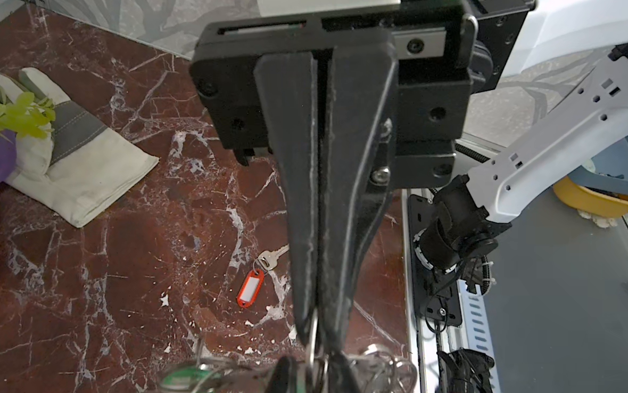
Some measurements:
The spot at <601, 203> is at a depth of 70.8 cm.
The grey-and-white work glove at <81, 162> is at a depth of 47.3 cm.
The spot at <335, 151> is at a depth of 10.1 cm.
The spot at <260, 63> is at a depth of 11.5 cm.
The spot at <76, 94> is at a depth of 53.1 cm.
